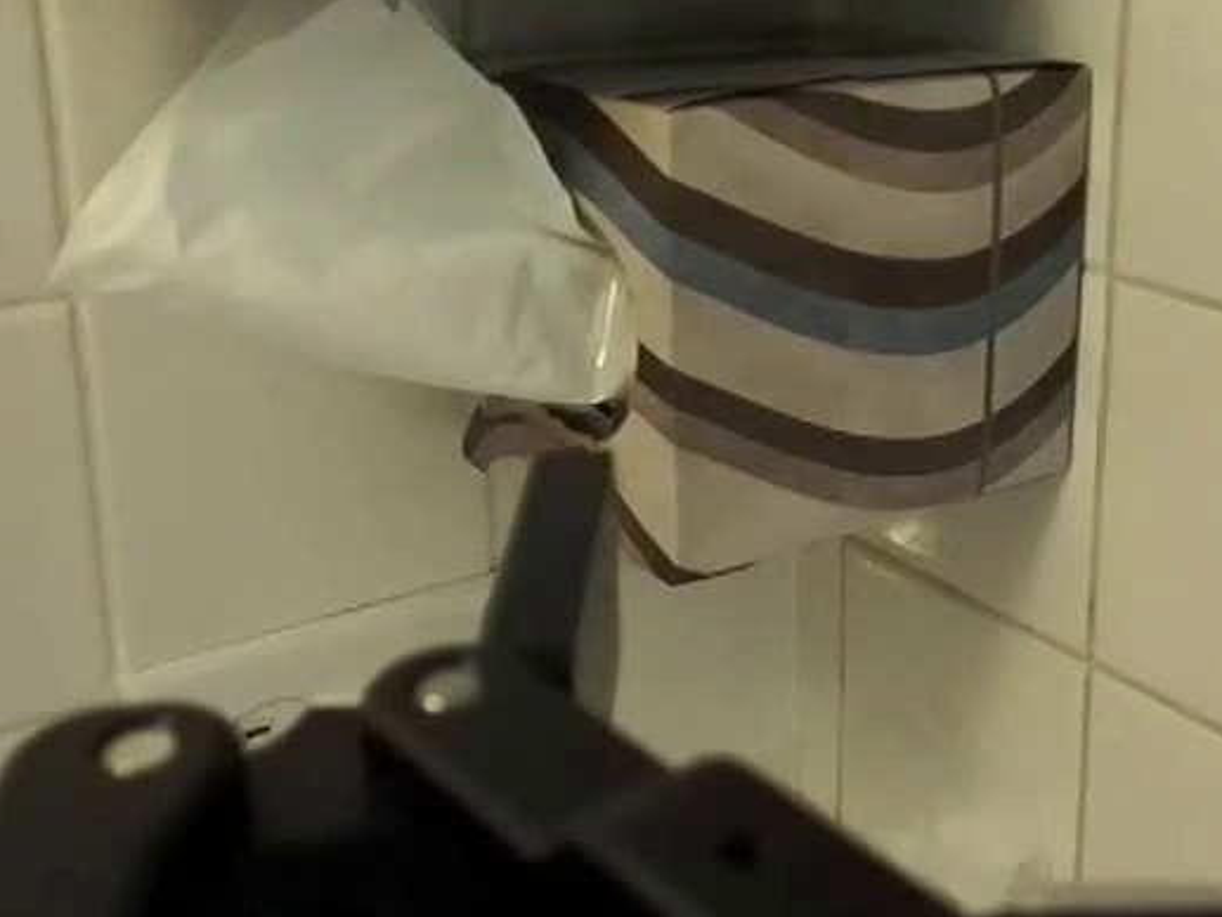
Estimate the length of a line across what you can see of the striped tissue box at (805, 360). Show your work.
Real size ≈ 11.1 cm
Edges: (798, 82), (810, 541)
Apparent size = sqrt((810 - 798)^2 + (541 - 82)^2) = 459 px
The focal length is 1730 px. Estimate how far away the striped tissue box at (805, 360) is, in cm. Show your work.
Depth = focal length * real size / apparent size = 1730 * 11.1 / 459 = 41.8 cm
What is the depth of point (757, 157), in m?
0.380
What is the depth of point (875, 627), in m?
0.554
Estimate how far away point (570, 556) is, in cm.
13.2
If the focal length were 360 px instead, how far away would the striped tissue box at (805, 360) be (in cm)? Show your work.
Depth = focal length * real size / apparent size = 360 * 11.1 / 459 = 8.7 cm
